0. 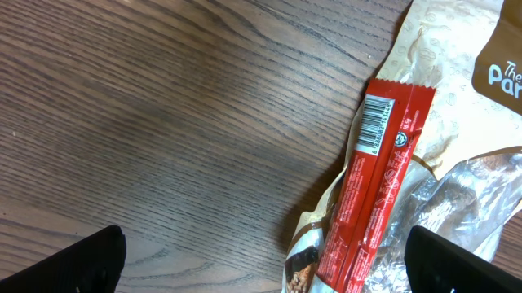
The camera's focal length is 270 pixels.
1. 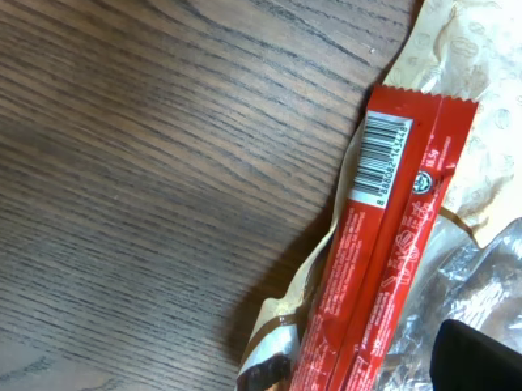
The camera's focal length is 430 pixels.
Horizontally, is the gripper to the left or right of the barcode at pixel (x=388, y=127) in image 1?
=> left
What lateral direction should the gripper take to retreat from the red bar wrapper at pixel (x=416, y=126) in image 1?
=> left
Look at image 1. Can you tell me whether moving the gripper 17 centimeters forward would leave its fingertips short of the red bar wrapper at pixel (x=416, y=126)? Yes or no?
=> no
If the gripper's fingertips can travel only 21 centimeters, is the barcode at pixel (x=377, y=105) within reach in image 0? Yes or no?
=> yes
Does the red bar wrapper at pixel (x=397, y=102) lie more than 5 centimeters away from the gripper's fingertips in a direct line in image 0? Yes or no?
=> yes
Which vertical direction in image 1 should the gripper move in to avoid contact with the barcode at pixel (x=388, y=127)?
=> down
